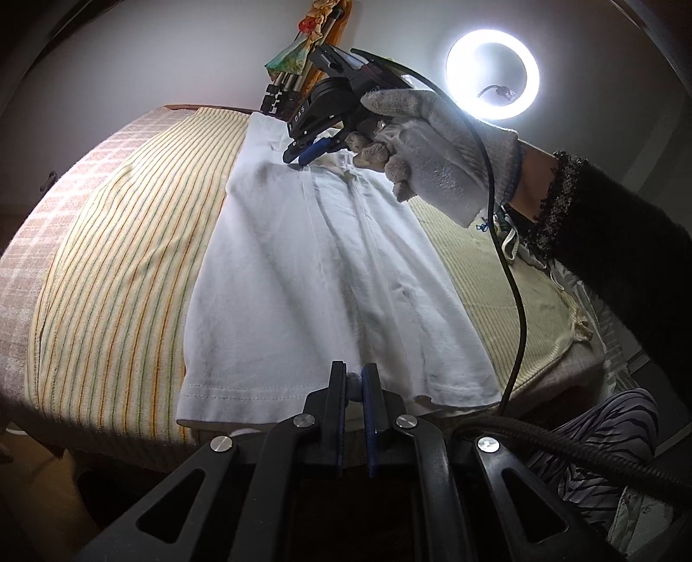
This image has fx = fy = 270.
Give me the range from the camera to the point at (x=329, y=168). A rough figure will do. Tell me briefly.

35 centimeters, roughly.

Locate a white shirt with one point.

(x=312, y=276)

